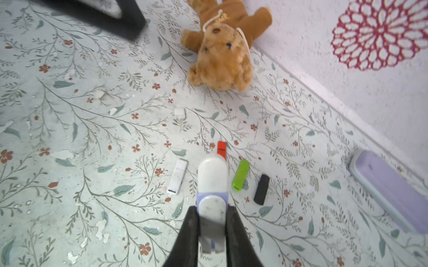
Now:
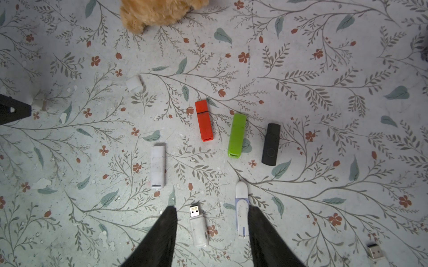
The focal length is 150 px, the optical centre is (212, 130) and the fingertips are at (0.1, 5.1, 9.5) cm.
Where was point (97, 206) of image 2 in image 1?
[109, 193]
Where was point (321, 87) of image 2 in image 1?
[295, 163]
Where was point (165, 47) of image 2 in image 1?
[207, 100]
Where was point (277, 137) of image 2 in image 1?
[267, 185]
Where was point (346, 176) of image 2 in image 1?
[306, 230]
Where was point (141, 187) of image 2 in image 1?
[157, 189]
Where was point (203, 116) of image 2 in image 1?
[221, 152]
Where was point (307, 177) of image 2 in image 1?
[281, 222]
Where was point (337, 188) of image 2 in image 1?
[300, 237]
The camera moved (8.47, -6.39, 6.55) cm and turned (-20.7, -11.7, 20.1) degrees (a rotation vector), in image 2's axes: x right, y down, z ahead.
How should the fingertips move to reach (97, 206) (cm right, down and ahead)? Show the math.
Match in image 1: (109, 193)
Lens distortion: small
Without the rotation = (109, 193) rotated by (20.7, 11.7, -20.1) degrees = (170, 154)
Parallax in x = 170 − 97 = 73 px
Pixels from centre = 170 − 212 = -42 px
Depth = (focal length × move right − pixels from centre × move ahead) ÷ parallax = (150 × 8.47 − (-42) × 6.55) ÷ 73 = (1270.5 − (-275.1)) ÷ 73 = 1545.6 ÷ 73 = 21.2 cm
Right of the camera ≈ -16.3 cm
Down from the camera ≈ 10.0 cm
From the fingertips = (right, down, depth) − fingertips = (-16.3, 10.0, 21.2) − (0.1, 5.1, 9.5) = (-16.4, 4.9, 11.7) cm
Between the fingers? no
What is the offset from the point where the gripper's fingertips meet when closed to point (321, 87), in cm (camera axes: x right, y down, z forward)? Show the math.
Match in image 1: (295, 163)
Lens distortion: small
Without the rotation = (295, 163) rotated by (20.7, 11.7, -20.1) degrees = (341, 68)
Parallax in x = 341 − 321 = 20 px
Pixels from centre = 341 − 212 = 129 px
Depth = (focal length × move right − pixels from centre × move ahead) ÷ parallax = (150 × 8.47 − 129 × 6.55) ÷ 20 = (1270.5 − 844.95) ÷ 20 = 425.55 ÷ 20 = 21.3 cm
Right of the camera ≈ 15.6 cm
Down from the camera ≈ -5.8 cm
From the fingertips = (right, down, depth) − fingertips = (15.6, -5.8, 21.3) − (0.1, 5.1, 9.5) = (15.5, -10.9, 11.8) cm
Between the fingers? no
